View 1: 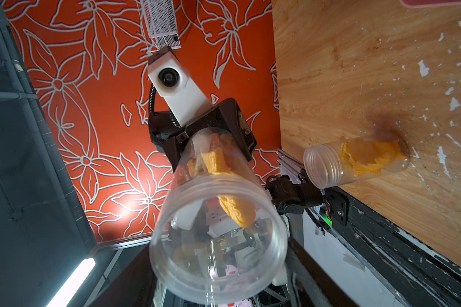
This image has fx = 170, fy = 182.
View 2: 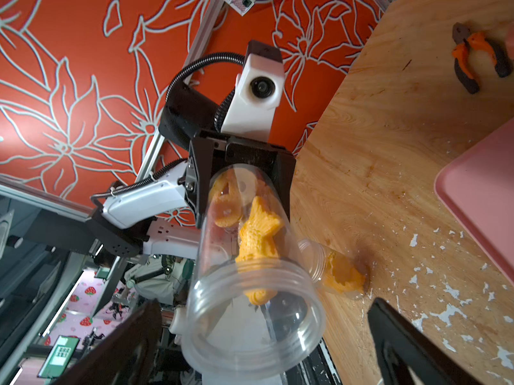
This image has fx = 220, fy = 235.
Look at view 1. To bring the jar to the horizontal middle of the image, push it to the left.
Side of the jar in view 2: right.
